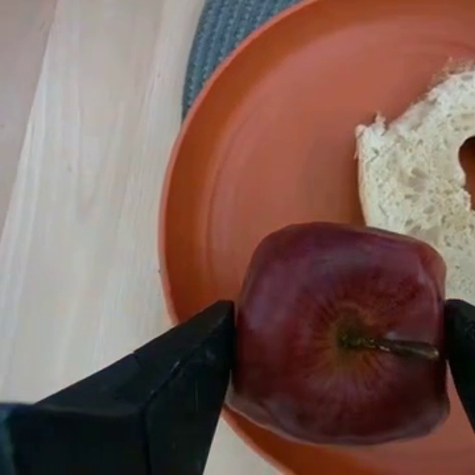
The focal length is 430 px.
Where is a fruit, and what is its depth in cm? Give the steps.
Position in the image: (338, 378)
Opposite edges: (338, 224), (338, 443)
Apparent span = 443 - 224 = 219 px
Actual span: about 4.7 cm
Distance = focal length * actual span / apparent span = 430 * 4.7 / 219 = 9.2 cm
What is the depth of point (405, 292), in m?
0.092
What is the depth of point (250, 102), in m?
0.171
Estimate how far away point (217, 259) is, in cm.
16.4
